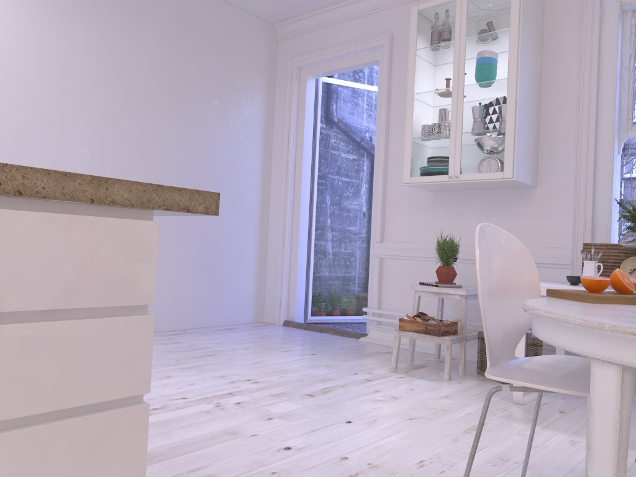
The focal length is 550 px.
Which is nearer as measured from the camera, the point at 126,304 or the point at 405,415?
the point at 126,304

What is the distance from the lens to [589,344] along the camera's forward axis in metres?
1.11

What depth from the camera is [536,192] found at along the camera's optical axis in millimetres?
3742

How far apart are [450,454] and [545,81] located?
273 cm

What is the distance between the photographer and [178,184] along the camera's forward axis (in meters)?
4.64

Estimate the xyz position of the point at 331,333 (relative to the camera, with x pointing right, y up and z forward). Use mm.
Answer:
(122, -835, 4822)

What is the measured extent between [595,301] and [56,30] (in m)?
3.85

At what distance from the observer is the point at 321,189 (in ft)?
17.8

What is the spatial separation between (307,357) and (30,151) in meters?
2.35

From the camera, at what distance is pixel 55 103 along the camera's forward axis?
3860 millimetres

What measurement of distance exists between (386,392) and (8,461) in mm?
2323

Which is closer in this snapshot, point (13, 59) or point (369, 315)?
point (13, 59)

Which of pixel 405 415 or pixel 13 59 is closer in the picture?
pixel 405 415

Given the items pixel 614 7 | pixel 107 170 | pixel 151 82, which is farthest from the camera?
pixel 151 82

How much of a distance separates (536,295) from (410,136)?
2.41m

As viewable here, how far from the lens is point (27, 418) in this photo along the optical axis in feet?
2.73

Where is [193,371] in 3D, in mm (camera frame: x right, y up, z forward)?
(-723, -770, 3197)

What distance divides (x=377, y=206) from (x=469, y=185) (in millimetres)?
939

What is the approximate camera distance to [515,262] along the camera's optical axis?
1703mm

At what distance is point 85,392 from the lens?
2.88 feet

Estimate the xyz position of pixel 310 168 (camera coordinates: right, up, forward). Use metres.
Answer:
(-0.08, 0.68, 5.36)

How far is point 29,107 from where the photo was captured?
373cm

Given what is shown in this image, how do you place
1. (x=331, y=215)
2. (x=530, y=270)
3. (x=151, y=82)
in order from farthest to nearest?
(x=331, y=215) → (x=151, y=82) → (x=530, y=270)
